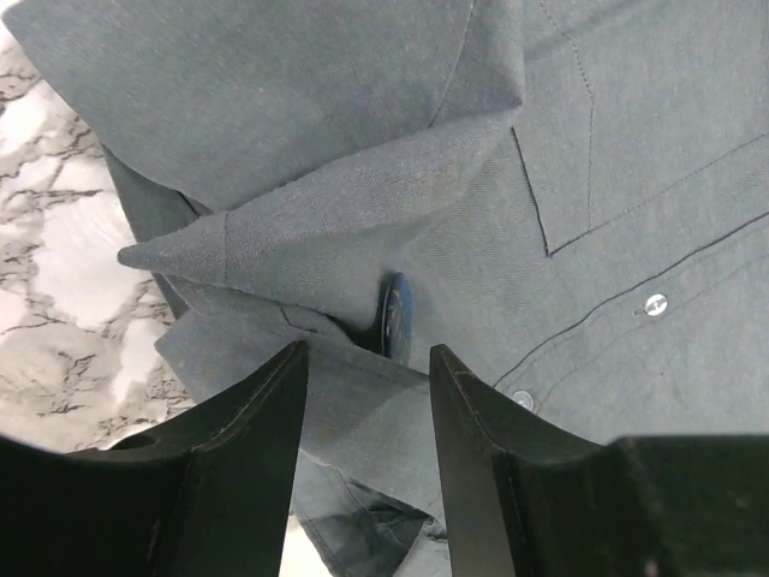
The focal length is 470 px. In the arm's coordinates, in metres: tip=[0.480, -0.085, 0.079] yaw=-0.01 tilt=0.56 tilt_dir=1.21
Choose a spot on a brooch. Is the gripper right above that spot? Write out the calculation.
Brooch: at (394, 315)
Spot straight below the gripper: (358, 330)
Gap right in the image ~ 0.013 m
Gap up in the image ~ 0.004 m
Image right, in the arm's axes = (cos(yaw), sin(yaw)) = (cos(-0.01), sin(-0.01)) = (1.000, -0.010)
Image up, in the arm's axes = (-sin(yaw), cos(yaw)) = (0.010, 1.000)
Move = gap right * image right + gap up * image up = 0.013 * (1.000, -0.010) + 0.004 * (0.010, 1.000) = (0.013, 0.004) m
Target = tip + move = (0.480, -0.085) + (0.013, 0.004) = (0.493, -0.081) m
Distance to move = sqrt(0.013**2 + 0.004**2) = 0.014 m
Lined up (within 0.02 m)? 0.014 < 0.02, so yes
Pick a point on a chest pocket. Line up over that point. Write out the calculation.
Chest pocket: at (650, 108)
Spot straight below the gripper: (358, 330)
Gap right in the image ~ 0.128 m
Gap up in the image ~ 0.075 m
Image right, in the arm's axes = (cos(yaw), sin(yaw)) = (cos(-0.01), sin(-0.01)) = (1.000, -0.010)
Image up, in the arm's axes = (-sin(yaw), cos(yaw)) = (0.010, 1.000)
Move = gap right * image right + gap up * image up = 0.128 * (1.000, -0.010) + 0.075 * (0.010, 1.000) = (0.129, 0.074) m
Target = tip + move = (0.480, -0.085) + (0.129, 0.074) = (0.609, -0.011) m
Distance to move = sqrt(0.129**2 + 0.074**2) = 0.149 m
Lined up before the move (within 0.02 m)? 0.149 >= 0.02, so no
